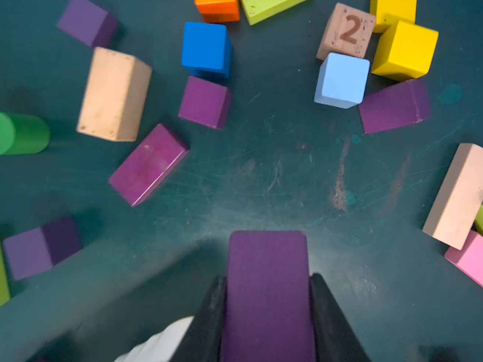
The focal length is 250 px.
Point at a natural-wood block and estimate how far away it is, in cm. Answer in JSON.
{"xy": [351, 24], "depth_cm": 17.7}
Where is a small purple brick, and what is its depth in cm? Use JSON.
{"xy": [160, 152], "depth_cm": 19.5}
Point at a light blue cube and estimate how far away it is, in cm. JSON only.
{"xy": [343, 74], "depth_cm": 17.6}
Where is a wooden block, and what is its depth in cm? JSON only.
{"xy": [473, 166], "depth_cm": 19.2}
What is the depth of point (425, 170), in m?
0.207
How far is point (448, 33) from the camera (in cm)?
20.6
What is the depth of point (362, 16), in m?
0.176
